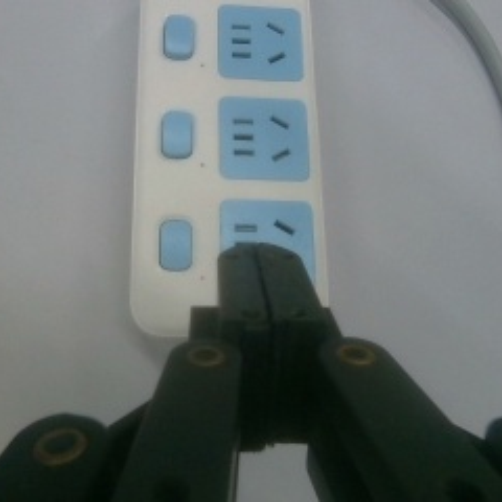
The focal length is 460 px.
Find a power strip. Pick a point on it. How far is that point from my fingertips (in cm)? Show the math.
Where the fingertips would meet: at (250, 277), depth ≈ 11.2 cm
Power strip: at (233, 157), depth ≈ 17.2 cm
Ahead = object depth - fingertip depth = 17.2 - 11.2 = 6.0 cm
Right of the fingertips ≈ -0.2 cm
Down from the fingertips ≈ -4.1 cm
Distance = √(ahead² + right² + down²) = √(6.0² + (-0.2)² + (-4.1)²) = 7.3 cm
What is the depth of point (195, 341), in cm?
7.9
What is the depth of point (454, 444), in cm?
5.4
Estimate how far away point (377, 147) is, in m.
0.211
